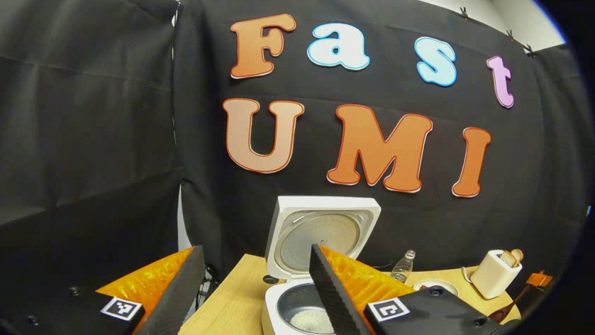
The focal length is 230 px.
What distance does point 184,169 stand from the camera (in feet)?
3.029

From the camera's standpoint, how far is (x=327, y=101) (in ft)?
2.530

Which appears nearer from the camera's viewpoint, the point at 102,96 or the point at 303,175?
the point at 102,96

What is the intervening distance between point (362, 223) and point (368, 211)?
36 millimetres

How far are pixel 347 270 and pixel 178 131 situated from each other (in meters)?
0.975

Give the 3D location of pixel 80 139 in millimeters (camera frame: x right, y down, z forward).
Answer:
(-581, -79, 398)

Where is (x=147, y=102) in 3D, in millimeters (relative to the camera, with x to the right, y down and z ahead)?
(-562, -280, 687)

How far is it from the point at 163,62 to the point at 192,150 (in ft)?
1.569

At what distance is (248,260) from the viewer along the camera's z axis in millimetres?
821

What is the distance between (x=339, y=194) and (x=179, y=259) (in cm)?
74.2

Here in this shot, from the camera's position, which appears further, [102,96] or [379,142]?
[379,142]

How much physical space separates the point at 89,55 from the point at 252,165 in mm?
749

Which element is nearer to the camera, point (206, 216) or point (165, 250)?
point (165, 250)

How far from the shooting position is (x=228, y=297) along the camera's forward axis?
1.857 feet

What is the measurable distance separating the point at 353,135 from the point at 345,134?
28mm

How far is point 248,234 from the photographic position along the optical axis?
0.955m

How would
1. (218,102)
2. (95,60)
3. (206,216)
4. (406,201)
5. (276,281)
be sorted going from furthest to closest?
(206,216), (218,102), (406,201), (276,281), (95,60)

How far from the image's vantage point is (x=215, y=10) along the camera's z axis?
0.765 meters

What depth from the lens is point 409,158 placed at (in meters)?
0.754

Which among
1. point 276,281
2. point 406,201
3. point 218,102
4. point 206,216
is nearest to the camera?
point 276,281

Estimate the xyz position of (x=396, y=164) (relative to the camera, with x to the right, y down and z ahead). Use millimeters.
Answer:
(361, -9, 765)

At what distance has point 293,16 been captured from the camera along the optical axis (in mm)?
734

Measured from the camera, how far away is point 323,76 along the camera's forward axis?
76.2cm
